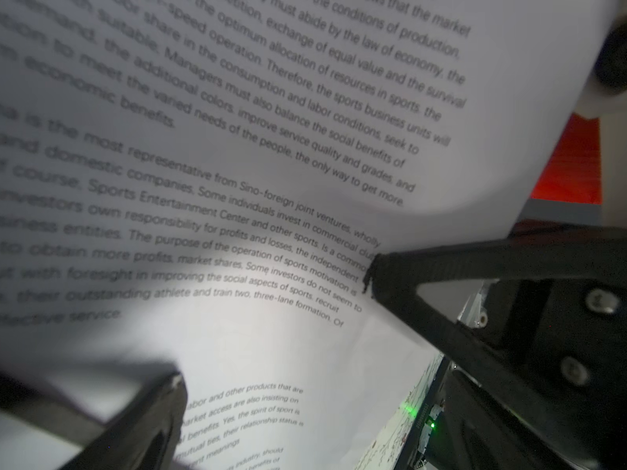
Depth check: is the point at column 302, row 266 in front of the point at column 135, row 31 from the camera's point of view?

no

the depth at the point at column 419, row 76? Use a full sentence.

From the lens, the point at column 419, row 76 is about 3.5 inches away.

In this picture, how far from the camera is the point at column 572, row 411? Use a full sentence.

The image puts the point at column 572, row 411 at a depth of 3.1 inches.

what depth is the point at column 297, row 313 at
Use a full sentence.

The estimated depth of the point at column 297, row 313 from the camera is 4.7 inches.

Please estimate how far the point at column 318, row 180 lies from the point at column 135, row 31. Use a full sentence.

The actual distance between the point at column 318, row 180 and the point at column 135, row 31 is close to 2.5 inches.

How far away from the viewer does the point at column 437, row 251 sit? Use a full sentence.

The camera depth at the point at column 437, row 251 is 3.7 inches.

